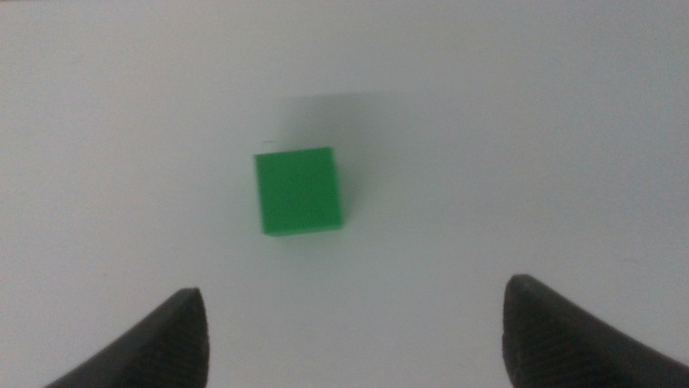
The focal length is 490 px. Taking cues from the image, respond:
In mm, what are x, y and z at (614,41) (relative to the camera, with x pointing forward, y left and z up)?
(354, -191, 112)

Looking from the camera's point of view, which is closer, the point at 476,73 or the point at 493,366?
the point at 493,366

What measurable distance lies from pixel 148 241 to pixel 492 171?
24.5cm

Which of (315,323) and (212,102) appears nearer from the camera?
(315,323)

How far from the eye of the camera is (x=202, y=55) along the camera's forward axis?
357 millimetres

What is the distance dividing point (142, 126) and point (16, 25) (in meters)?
0.128

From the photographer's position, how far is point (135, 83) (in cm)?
35.5

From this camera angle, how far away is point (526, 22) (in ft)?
1.170

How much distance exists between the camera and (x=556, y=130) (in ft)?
1.133

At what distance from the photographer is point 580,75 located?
0.351 m

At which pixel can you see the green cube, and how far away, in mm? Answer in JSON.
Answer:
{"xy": [299, 191], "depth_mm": 290}

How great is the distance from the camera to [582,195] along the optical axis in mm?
339

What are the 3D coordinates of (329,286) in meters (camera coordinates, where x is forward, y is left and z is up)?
(0.334, 0.014, -0.061)

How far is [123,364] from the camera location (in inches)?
3.25

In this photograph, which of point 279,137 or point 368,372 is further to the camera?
point 279,137

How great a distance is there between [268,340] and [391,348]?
8.3cm

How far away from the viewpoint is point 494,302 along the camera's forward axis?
330 mm

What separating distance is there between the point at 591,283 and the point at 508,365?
248 mm
